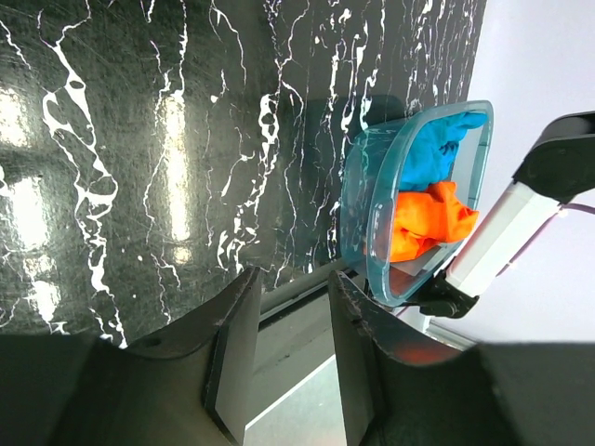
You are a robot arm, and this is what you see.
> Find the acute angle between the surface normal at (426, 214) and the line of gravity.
24°
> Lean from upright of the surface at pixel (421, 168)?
60°
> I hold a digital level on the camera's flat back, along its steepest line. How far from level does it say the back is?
53°
